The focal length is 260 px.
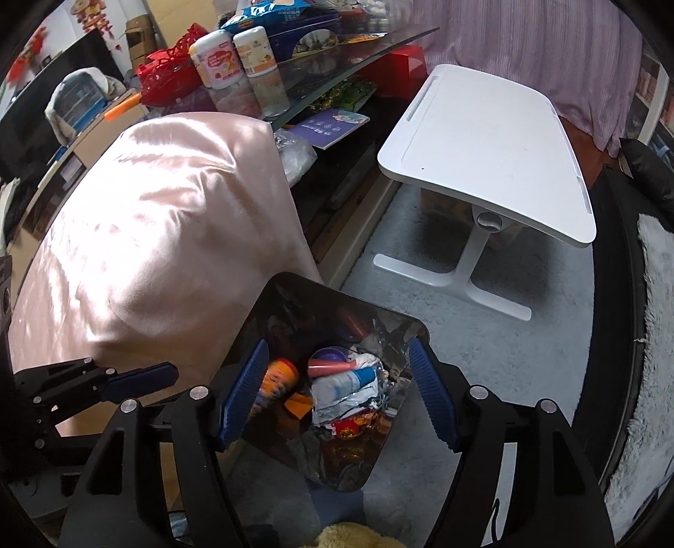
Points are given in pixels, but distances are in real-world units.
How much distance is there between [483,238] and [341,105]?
0.395m

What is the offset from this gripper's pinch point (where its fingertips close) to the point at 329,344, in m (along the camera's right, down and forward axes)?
(-0.013, 0.081, 0.316)

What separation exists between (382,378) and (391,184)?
1.494 feet

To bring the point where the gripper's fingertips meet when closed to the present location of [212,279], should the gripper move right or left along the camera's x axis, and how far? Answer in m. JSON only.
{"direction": "left", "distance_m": 0.106}

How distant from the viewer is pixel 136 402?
0.061 meters

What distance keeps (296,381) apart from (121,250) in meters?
0.350

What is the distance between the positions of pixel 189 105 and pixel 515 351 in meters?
0.763

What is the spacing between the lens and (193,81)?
1.113 ft

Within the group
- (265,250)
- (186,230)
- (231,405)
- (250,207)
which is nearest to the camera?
(231,405)

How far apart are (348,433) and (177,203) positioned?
1.299ft

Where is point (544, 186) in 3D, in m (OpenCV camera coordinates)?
(0.299, -0.131, 0.267)

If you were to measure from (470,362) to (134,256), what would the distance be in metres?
0.518

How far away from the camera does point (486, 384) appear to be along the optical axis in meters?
0.398

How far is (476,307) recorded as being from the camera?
468mm

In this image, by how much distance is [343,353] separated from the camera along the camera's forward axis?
0.433 m

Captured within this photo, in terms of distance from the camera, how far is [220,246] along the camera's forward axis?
7.73 inches

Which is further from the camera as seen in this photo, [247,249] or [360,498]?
[360,498]

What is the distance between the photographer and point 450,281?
0.478 meters

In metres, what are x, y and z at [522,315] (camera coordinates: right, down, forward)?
(0.388, 0.078, 0.432)

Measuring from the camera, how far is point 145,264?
0.146 metres

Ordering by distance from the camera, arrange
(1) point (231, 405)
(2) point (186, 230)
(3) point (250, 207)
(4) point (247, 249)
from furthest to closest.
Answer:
(4) point (247, 249)
(3) point (250, 207)
(2) point (186, 230)
(1) point (231, 405)

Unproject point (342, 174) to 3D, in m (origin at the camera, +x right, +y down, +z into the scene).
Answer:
(0.010, -0.170, 0.402)

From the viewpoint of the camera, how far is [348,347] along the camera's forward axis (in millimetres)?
418

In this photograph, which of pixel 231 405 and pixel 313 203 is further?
pixel 313 203

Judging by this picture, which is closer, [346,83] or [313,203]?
[313,203]

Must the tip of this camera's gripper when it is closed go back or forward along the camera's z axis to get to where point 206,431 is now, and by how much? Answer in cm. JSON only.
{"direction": "back", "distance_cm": 7.0}

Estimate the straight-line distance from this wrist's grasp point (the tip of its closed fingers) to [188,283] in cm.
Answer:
13.1
